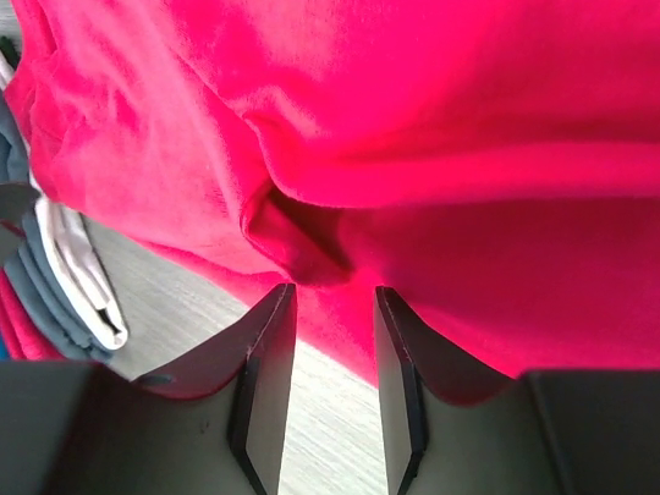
- range to the point at (546, 81) (inches): 4
- camera-to-point at (191, 104) distance (inches): 6
- the point at (462, 451) camera distance (inches): 2
- which farther the point at (124, 328) vs the point at (325, 432): point at (124, 328)
- the point at (407, 202) vs the point at (164, 279) farther: point at (164, 279)
